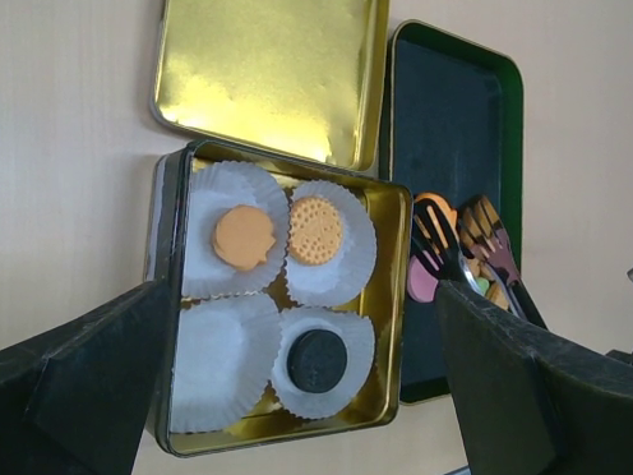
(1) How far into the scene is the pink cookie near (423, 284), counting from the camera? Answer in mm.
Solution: About 426 millimetres from the camera.
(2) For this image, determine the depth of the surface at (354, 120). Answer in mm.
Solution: 395 millimetres.
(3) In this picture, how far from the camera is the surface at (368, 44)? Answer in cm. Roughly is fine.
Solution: The camera is 40 centimetres from the surface at (368, 44).
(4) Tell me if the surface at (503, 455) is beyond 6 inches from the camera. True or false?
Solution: false
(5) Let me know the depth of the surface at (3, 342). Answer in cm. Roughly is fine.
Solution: Its depth is about 26 centimetres.
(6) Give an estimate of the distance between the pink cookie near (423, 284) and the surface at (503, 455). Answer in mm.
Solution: About 334 millimetres, straight-line.
